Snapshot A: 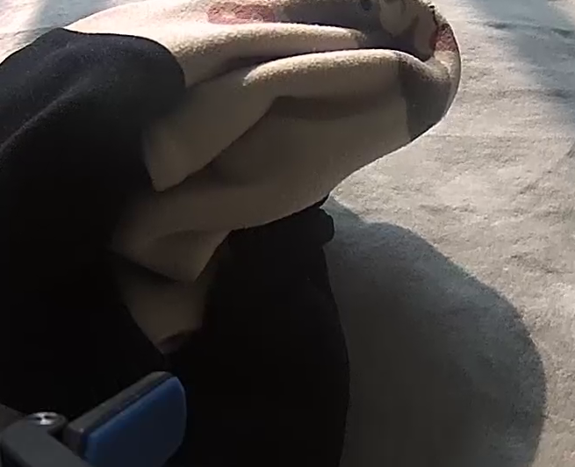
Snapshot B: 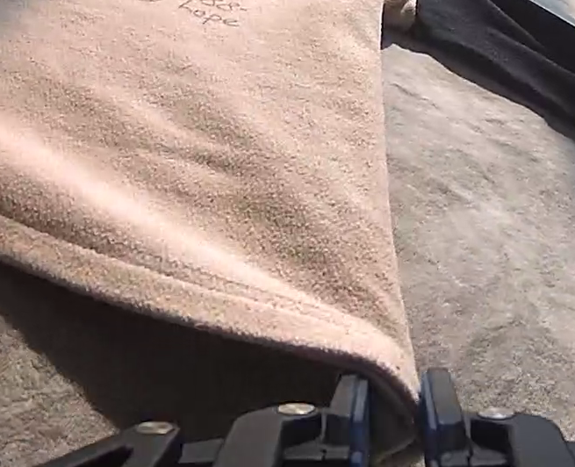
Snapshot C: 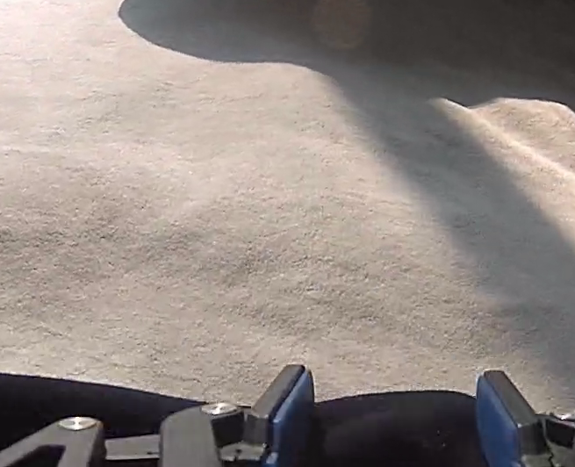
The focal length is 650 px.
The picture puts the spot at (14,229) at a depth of 233 millimeters.
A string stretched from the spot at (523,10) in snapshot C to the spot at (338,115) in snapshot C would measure 328 millimeters.
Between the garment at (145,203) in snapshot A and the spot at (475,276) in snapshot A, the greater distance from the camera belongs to the spot at (475,276) in snapshot A.
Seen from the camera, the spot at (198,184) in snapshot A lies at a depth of 215 millimeters.
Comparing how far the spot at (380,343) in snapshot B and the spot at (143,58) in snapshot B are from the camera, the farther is the spot at (143,58) in snapshot B.
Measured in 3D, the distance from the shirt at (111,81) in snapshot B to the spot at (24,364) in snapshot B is 100 millimeters.
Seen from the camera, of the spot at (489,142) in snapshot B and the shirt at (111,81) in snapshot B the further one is the spot at (489,142) in snapshot B.
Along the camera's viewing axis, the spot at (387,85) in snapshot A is 231 millimeters out.
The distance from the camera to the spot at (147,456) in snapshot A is 114 millimeters.
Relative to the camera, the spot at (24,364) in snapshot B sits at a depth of 152 millimeters.
